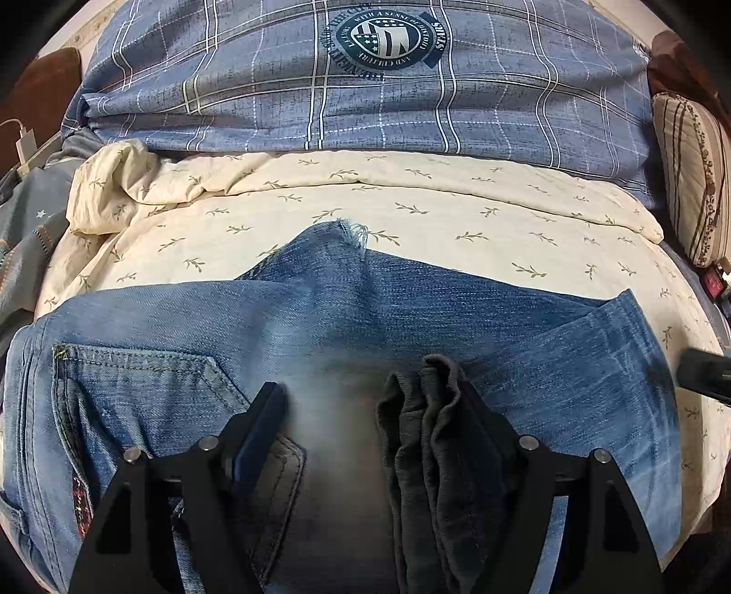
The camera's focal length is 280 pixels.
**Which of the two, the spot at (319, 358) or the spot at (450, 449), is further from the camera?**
the spot at (319, 358)

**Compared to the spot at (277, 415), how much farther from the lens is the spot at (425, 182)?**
141 mm

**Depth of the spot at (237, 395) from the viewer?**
101 mm

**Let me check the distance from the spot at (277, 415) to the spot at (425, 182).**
228 mm

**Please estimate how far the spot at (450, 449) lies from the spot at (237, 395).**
84 mm

